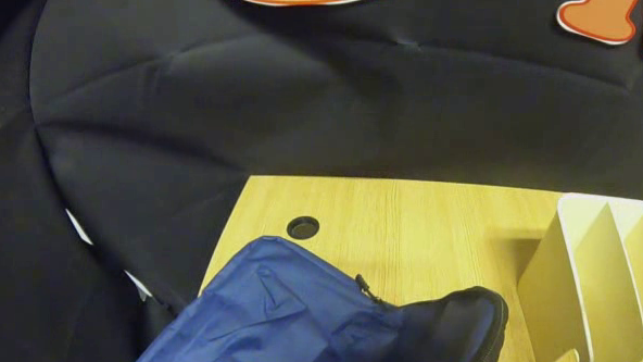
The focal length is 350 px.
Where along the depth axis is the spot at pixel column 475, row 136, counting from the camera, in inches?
21.3 inches
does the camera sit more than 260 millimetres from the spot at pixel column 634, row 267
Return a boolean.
true
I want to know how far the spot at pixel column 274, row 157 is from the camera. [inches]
25.9 inches
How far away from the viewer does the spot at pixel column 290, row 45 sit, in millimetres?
467 millimetres
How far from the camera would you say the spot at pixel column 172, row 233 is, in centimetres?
74.8 centimetres
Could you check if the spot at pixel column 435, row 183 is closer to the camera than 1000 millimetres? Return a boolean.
true
